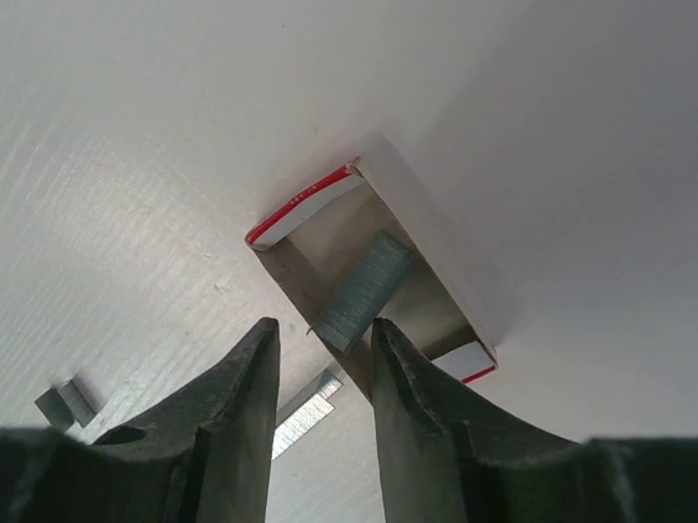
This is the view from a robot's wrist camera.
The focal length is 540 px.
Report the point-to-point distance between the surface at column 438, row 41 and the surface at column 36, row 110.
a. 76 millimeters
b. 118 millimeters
b
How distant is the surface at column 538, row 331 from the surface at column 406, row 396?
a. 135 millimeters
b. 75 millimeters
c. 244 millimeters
b
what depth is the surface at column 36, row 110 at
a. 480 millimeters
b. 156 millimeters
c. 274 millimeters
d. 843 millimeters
b
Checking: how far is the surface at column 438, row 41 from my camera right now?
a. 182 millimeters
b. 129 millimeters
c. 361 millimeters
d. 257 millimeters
b
